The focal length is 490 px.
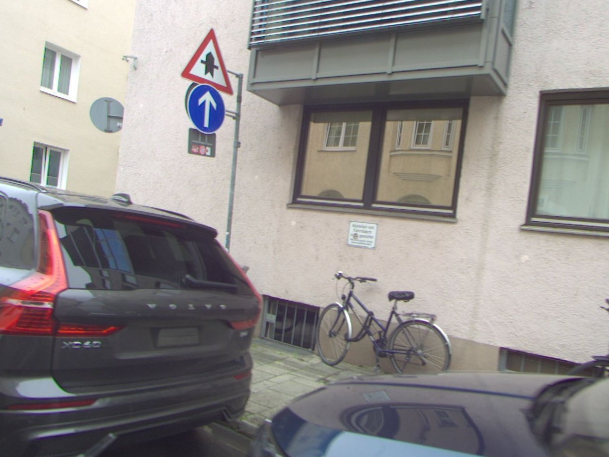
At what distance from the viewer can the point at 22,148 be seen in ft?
47.5

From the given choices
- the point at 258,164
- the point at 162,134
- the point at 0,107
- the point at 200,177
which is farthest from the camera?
the point at 0,107

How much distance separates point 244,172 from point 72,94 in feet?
36.5

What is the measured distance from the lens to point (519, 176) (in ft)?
15.8

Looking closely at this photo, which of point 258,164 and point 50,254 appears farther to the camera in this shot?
point 258,164

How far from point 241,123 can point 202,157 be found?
0.73m

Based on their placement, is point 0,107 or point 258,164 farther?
point 0,107

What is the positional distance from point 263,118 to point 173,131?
6.11 ft

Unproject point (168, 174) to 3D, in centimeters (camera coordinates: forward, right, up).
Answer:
(797, -213, 82)

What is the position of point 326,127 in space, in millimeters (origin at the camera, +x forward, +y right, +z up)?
(6753, 317, 1331)

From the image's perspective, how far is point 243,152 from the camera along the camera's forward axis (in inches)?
275

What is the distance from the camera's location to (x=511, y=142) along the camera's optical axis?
4908 mm

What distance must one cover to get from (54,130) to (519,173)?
1423 cm

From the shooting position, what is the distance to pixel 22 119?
47.1 feet

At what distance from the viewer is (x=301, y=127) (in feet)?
21.6

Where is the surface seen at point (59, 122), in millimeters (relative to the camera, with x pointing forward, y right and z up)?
(15308, -7222, 3008)

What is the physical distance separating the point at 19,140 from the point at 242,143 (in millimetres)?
10158

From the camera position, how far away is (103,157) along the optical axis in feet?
54.6

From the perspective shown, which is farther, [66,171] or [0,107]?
[66,171]

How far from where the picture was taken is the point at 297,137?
21.4 ft

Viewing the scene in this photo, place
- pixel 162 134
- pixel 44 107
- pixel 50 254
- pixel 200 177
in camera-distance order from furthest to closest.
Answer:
pixel 44 107 → pixel 162 134 → pixel 200 177 → pixel 50 254

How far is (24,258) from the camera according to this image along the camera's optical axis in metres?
2.35

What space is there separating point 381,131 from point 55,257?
419 centimetres
